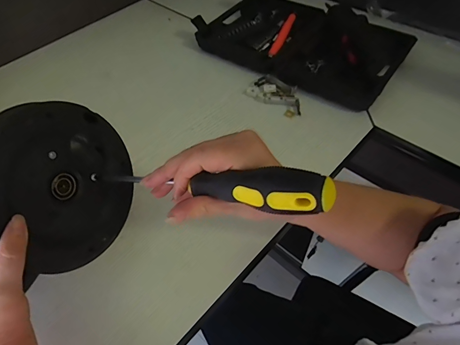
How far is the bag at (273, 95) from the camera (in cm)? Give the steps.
Edge pixels: (248, 86), (301, 114)
Actual size ≈ 9.5 cm
Size in pixels = √((301 - 248)² + (114 - 86)²) = 60 px
Focal length ≈ 330 px
Depth = focal length · actual size / size in pixels = 330 · 9.5 / 60 = 52.2 cm
